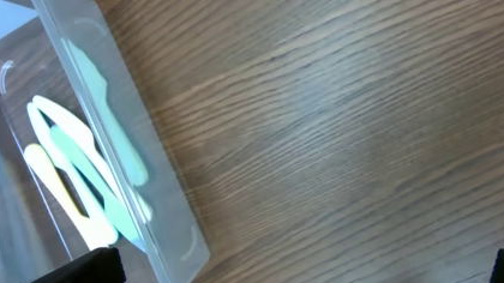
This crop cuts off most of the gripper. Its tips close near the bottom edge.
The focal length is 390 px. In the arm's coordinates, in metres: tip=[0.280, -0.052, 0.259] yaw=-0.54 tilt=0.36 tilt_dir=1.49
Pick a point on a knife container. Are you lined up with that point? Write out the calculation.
Knife container: pixel (167, 218)
Going straight down, the gripper lands at: (351, 136)
Error right in the picture ≈ -0.177 m
Error up in the picture ≈ -0.084 m
Picture right, in the arm's axes = (cos(yaw), sin(yaw)) = (cos(-0.54), sin(-0.54)) = (0.858, -0.514)
Picture up, in the arm's axes = (-sin(yaw), cos(yaw)) = (0.514, 0.858)
Move = error right × picture right + error up × picture up = -0.177 × (0.858, -0.514) + (-0.084) × (0.514, 0.858) = (-0.195, 0.019) m
Goal = tip + move = (0.280, -0.052) + (-0.195, 0.019) = (0.085, -0.033) m
Distance to move = √((-0.195)² + 0.019²) = 0.196 m
Lined up (within 0.02 m)? 0.196 ≥ 0.02, so no
